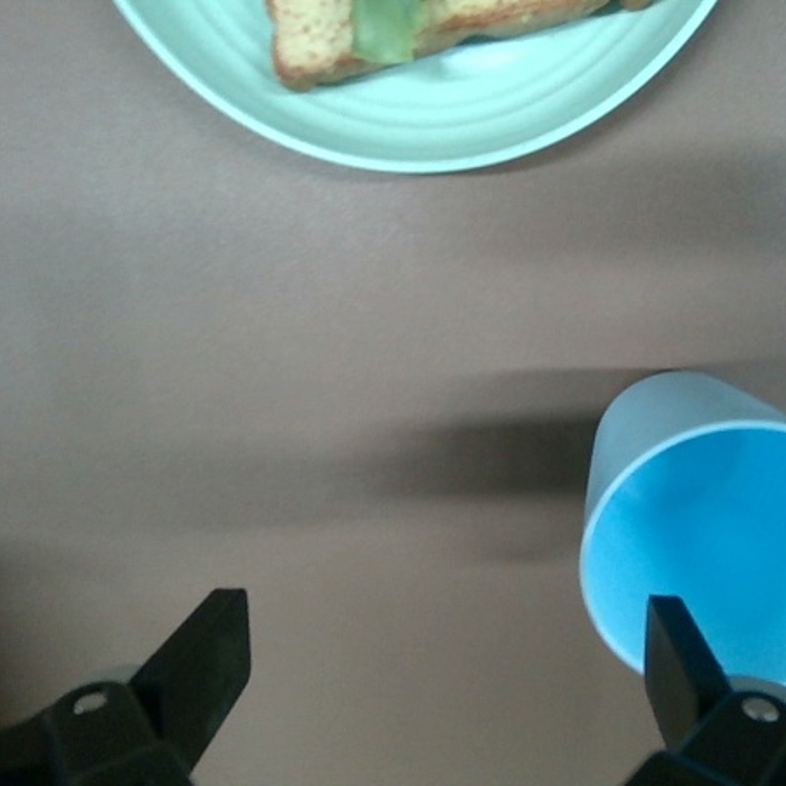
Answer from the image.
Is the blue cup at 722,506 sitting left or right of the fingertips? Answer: My answer: right.
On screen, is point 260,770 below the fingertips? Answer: Yes.
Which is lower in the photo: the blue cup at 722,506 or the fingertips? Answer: The fingertips are lower in the photo.
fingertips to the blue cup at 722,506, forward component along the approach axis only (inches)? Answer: Roughly 2.9 inches ahead of the tips.
